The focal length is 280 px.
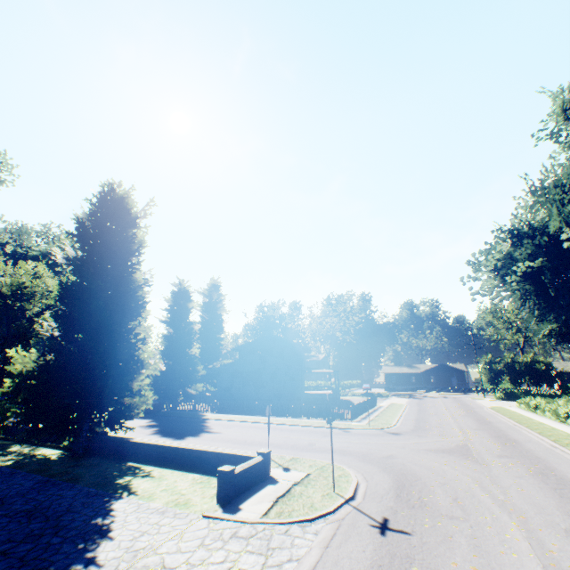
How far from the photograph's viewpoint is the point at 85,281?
1600cm

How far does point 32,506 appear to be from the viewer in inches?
350

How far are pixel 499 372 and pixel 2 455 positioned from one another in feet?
189

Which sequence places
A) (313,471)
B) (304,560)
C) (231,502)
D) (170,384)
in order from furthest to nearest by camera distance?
(170,384)
(313,471)
(231,502)
(304,560)

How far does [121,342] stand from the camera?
1538cm

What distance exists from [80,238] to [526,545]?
69.5 feet

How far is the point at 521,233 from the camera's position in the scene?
20.8m

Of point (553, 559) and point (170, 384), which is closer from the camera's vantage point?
point (553, 559)

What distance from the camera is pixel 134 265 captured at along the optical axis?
1700 centimetres

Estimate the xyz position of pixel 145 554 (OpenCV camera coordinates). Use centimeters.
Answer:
(-315, 609, 644)

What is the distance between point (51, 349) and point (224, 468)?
1175 cm

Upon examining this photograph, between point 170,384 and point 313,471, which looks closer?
point 313,471

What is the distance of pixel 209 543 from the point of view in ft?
22.2

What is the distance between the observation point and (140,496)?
31.4 feet

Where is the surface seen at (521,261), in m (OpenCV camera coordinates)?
(15.40, -1.54, 18.56)

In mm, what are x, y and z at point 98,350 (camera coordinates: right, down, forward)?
(-9641, 3383, 14727)

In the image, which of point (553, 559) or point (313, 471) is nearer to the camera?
point (553, 559)

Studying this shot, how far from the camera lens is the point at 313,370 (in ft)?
131

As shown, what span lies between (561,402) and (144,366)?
1711 inches

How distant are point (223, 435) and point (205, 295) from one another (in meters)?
47.5

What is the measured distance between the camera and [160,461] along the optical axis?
13.1 m

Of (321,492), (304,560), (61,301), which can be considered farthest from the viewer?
(61,301)

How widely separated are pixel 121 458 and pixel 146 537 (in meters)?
8.46
